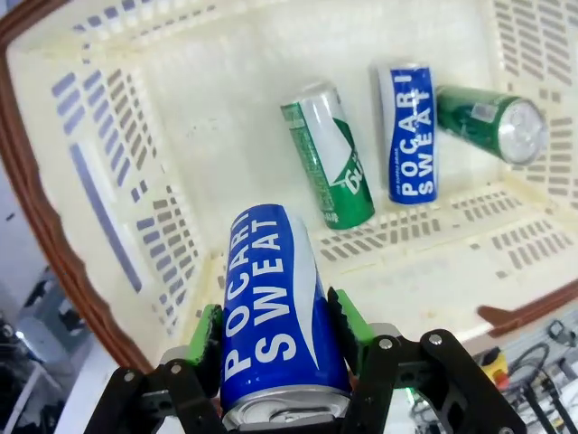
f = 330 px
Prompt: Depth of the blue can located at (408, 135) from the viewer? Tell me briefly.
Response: The camera is separated from the blue can located at (408, 135) by 271 mm.

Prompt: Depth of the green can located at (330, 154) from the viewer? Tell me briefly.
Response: The camera is separated from the green can located at (330, 154) by 273 mm.

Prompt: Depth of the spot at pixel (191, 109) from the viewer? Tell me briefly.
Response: The camera is separated from the spot at pixel (191, 109) by 295 mm.

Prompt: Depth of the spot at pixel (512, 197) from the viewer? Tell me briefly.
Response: The camera is separated from the spot at pixel (512, 197) by 305 mm.

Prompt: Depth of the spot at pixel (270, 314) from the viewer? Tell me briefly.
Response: The camera is separated from the spot at pixel (270, 314) by 121 mm.

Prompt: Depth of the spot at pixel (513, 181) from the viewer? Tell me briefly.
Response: The camera is separated from the spot at pixel (513, 181) by 318 mm.

